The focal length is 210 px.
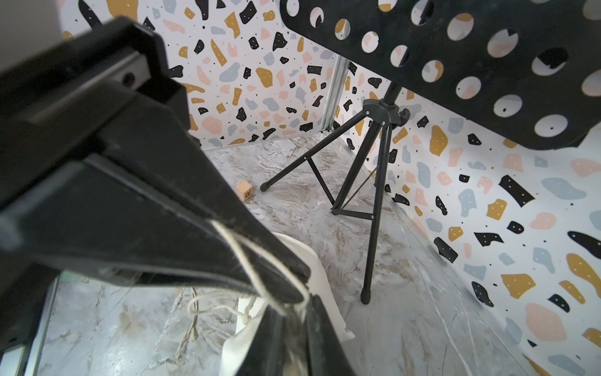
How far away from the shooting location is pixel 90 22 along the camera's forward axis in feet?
1.328

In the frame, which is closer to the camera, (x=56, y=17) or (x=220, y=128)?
(x=56, y=17)

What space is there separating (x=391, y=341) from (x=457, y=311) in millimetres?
160

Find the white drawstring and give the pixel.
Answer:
(249, 266)

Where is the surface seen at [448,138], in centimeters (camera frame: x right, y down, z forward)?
(32.5, -9.6, 44.8)

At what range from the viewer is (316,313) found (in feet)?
0.229

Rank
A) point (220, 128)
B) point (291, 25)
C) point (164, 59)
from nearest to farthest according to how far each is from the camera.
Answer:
point (164, 59) → point (291, 25) → point (220, 128)

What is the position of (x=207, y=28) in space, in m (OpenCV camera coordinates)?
(-0.203, -0.339, 0.484)

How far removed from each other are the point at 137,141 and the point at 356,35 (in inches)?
12.27

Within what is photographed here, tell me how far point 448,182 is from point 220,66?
0.608m

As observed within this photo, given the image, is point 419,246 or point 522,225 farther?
point 419,246

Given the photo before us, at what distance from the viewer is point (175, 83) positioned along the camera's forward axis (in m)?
0.089

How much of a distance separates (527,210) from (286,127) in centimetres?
62.8

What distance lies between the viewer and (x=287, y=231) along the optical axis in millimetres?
475

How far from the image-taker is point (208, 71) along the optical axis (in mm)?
540

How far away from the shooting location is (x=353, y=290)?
0.413 meters

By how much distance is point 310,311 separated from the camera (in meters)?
0.072

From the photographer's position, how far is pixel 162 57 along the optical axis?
8.2cm
